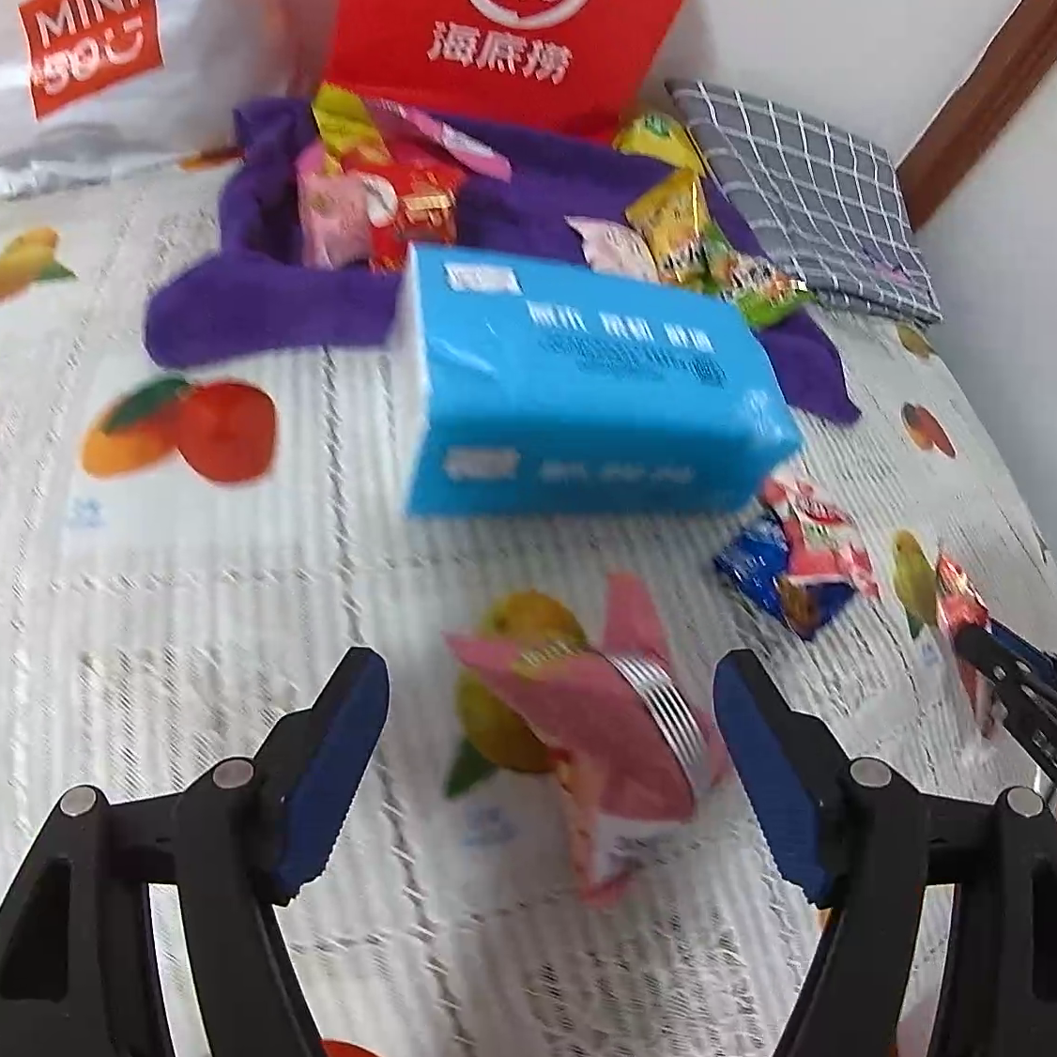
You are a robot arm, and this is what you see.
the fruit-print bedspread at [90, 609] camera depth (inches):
5.6
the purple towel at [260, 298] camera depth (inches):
7.8
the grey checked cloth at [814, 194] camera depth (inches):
18.3
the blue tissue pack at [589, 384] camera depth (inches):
7.3
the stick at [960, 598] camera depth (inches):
9.5
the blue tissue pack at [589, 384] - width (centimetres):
9.7
